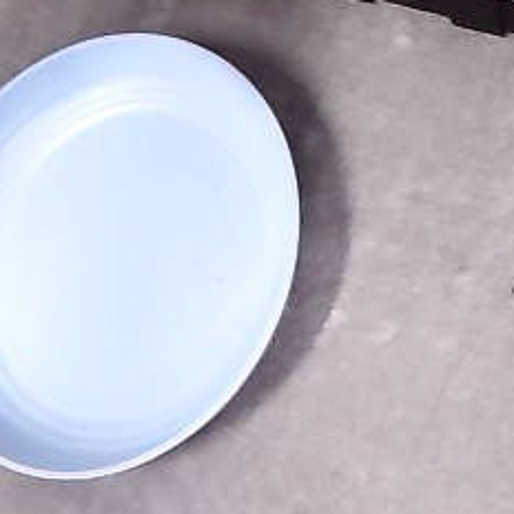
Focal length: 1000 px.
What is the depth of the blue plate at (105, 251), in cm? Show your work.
Physical size ≈ 20.2 cm
Edges: (0, 463), (207, 49)
Apparent size = sqrt((207 - 0)^2 + (463 - 49)^2) = 463 px
Depth = focal length * physical size / apparent size = 1000 * 20.2 / 463 = 43.6 cm
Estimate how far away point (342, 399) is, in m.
0.41
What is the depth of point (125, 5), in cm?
48.9
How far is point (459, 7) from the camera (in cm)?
41.1
